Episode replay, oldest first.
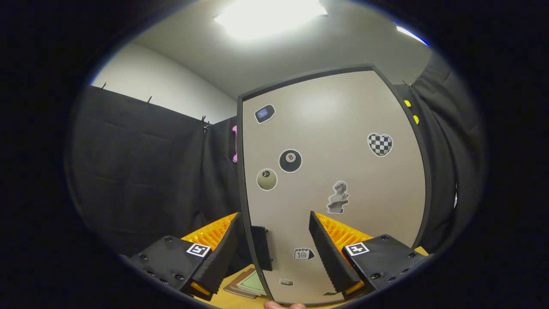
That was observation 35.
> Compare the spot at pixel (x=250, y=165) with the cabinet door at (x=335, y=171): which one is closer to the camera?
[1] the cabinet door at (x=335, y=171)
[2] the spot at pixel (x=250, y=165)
1
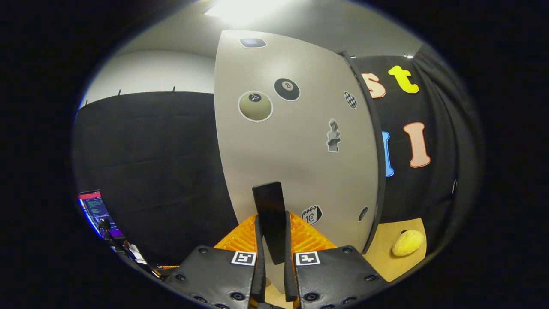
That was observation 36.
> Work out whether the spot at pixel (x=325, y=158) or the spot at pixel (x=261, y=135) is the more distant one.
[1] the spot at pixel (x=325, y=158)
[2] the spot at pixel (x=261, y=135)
1
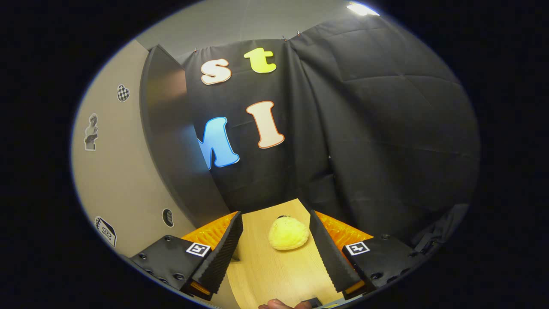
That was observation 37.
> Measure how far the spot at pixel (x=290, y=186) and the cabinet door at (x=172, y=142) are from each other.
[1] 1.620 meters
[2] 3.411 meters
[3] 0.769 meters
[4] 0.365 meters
3
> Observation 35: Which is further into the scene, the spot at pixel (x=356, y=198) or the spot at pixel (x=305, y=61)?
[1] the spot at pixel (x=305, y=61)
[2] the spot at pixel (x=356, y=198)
1
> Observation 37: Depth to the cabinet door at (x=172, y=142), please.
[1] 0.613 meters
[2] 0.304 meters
2
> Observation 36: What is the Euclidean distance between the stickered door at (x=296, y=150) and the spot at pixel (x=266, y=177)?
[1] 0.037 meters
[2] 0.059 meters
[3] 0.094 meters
2
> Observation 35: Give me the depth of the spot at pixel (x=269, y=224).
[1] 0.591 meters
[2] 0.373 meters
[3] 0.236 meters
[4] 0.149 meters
3
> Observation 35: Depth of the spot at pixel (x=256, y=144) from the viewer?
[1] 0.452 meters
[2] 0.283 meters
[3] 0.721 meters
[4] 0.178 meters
2
